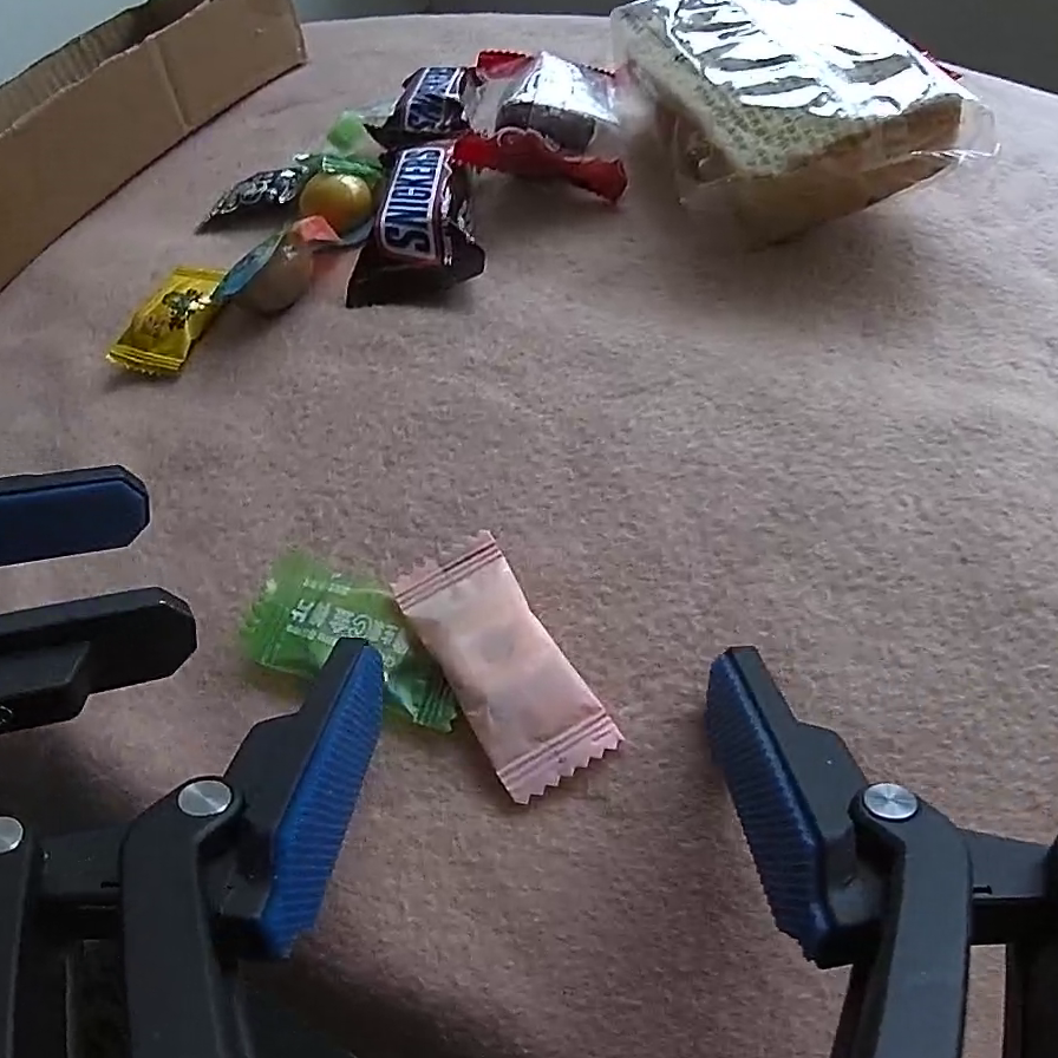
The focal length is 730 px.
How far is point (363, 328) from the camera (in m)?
0.20
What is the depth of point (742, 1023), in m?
0.09
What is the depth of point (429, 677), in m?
0.13
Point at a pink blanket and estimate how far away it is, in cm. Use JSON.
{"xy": [946, 461], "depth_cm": 14.5}
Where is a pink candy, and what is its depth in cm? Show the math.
Location: (504, 687)
Edges: (455, 696), (551, 636)
Size in pixels = √((551 - 455)² + (696 - 636)²) = 113 px
True size ≈ 2.0 cm
Depth = focal length × true size / size in pixels = 730 × 2.0 / 113 = 12.9 cm
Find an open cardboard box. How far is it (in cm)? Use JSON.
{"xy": [85, 128], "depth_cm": 26.2}
